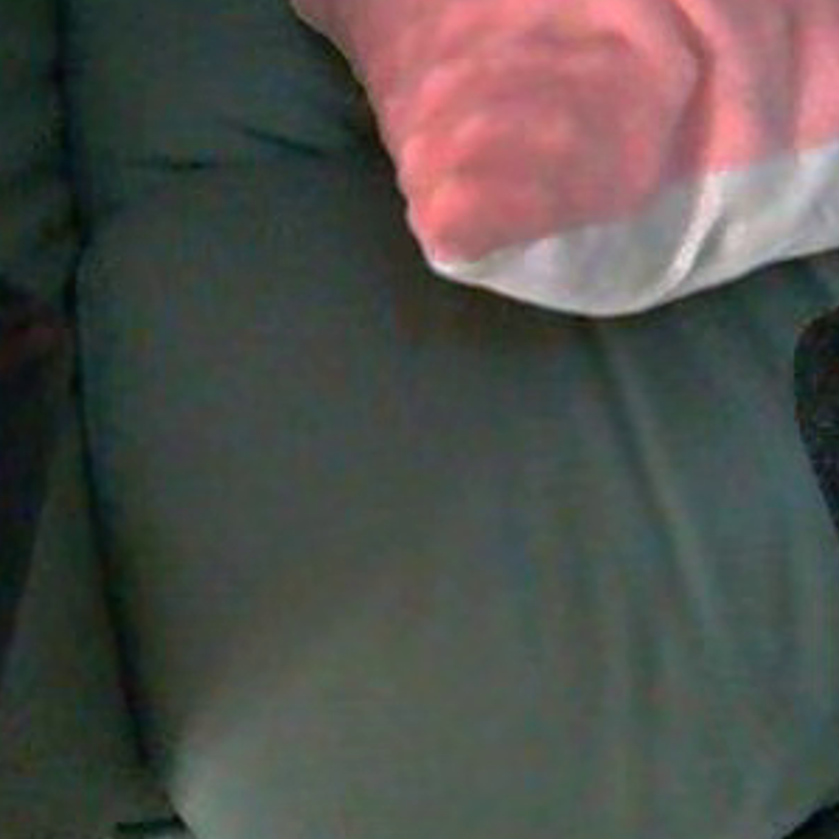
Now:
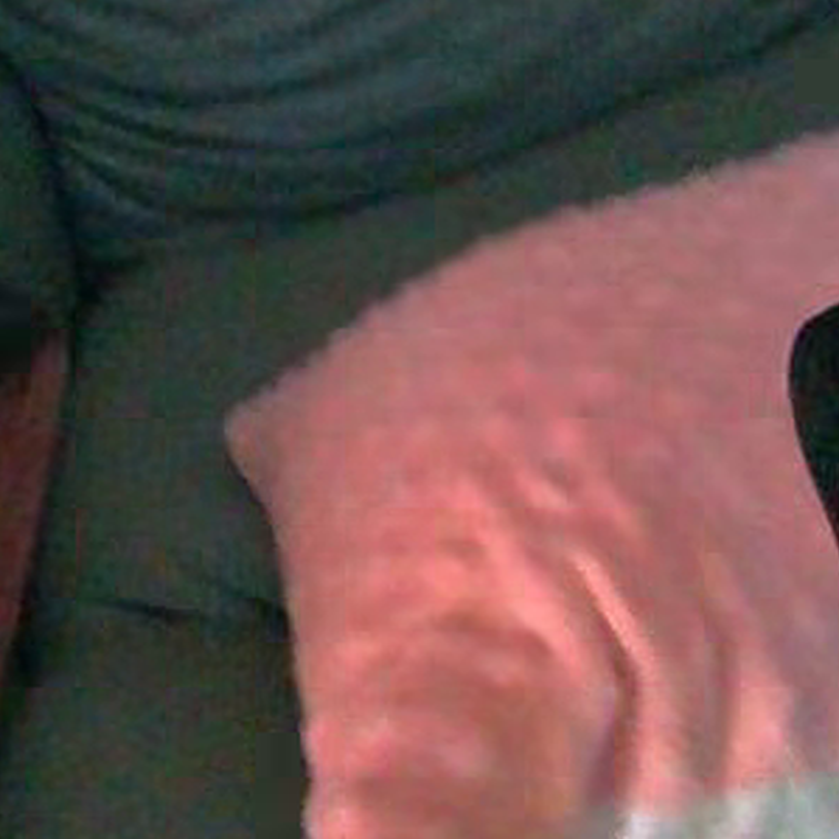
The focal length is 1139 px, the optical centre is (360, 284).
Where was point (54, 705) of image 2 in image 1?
[131, 250]
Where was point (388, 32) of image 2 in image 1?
out of view
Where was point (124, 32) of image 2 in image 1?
out of view
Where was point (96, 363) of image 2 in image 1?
out of view
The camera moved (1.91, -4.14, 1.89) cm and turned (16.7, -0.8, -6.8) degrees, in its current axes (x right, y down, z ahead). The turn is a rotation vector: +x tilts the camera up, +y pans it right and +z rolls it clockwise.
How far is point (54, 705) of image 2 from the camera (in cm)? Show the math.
In image 1: (131, 250)
Lens distortion: small
Without the rotation = (131, 250) rotated by (-16.7, 0.8, 6.8) degrees = (126, 560)
Disparity in y = 560 - 705 = -145 px
Pixels from centre = 560 - 284 = 276 px
Depth = (focal length * move down - pixels from centre * move ahead) / disparity = (1139 * (-4.14) - 276 * 1.89) / (-145) = (-4715.46 - 521.64) / (-145) = -5237.1 / (-145) = 36.1 cm
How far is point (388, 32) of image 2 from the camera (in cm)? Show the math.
In image 1: out of view, so can't triangulate
Estimated depth: about 55.0 cm
